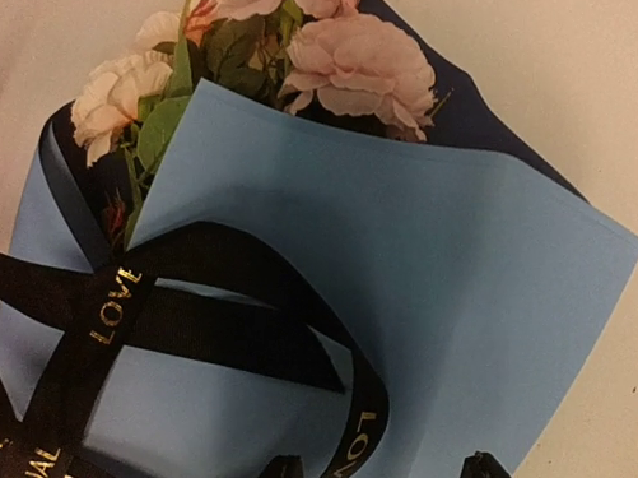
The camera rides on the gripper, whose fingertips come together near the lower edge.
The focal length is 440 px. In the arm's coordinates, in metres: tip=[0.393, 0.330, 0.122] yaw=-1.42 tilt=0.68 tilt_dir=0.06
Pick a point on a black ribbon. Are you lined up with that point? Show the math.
Black ribbon: pixel (116, 305)
Where the gripper would land, going straight down: (374, 429)
Error right in the picture ≈ -0.101 m
Error up in the picture ≈ 0.043 m
Picture right, in the arm's axes = (cos(yaw), sin(yaw)) = (cos(-1.42), sin(-1.42)) = (0.150, -0.989)
Picture up, in the arm's axes = (-sin(yaw), cos(yaw)) = (0.989, 0.150)
Move = error right × picture right + error up × picture up = -0.101 × (0.150, -0.989) + 0.043 × (0.989, 0.150) = (0.027, 0.106) m
New position = tip + move = (0.393, 0.330) + (0.027, 0.106) = (0.420, 0.436) m
Distance to move = √(0.027² + 0.106²) = 0.109 m
Lined up (within 0.02 m)? 0.109 ≥ 0.02, so no
